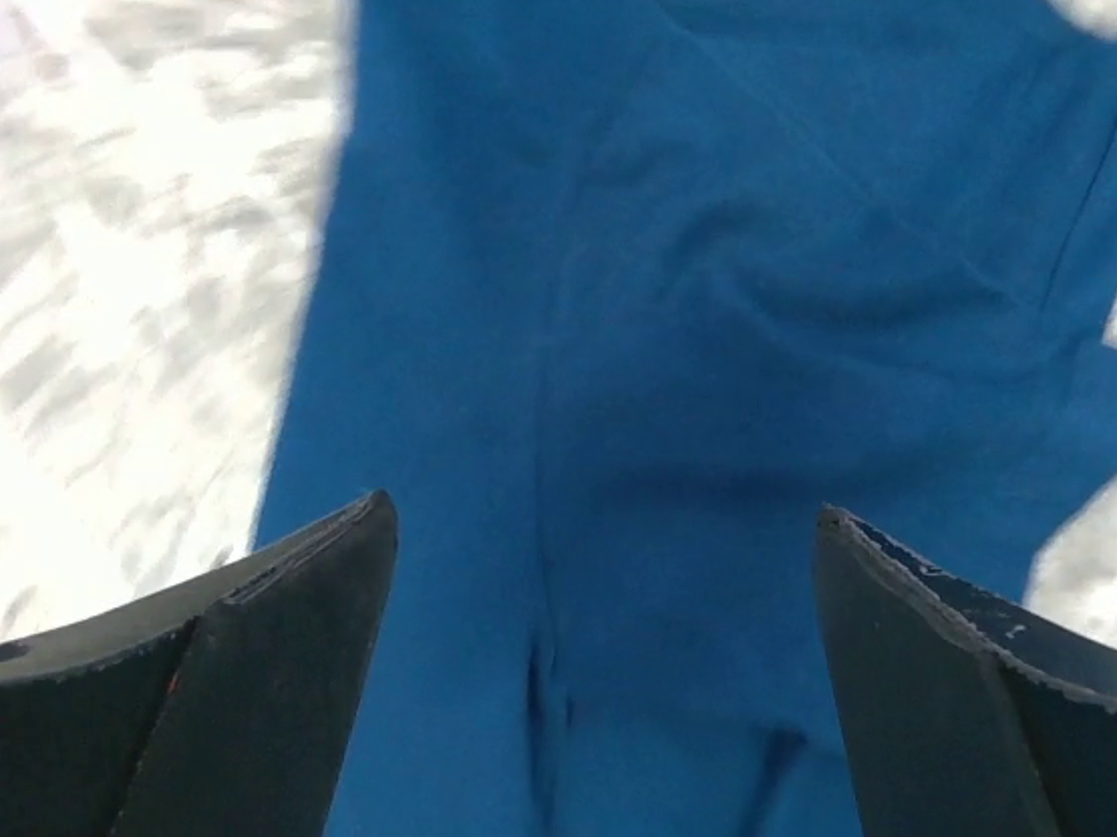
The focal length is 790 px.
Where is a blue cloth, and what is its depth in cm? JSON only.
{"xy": [713, 242], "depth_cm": 24.6}
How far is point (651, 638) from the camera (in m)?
0.24
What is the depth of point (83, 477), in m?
0.22
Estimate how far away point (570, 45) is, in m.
0.24
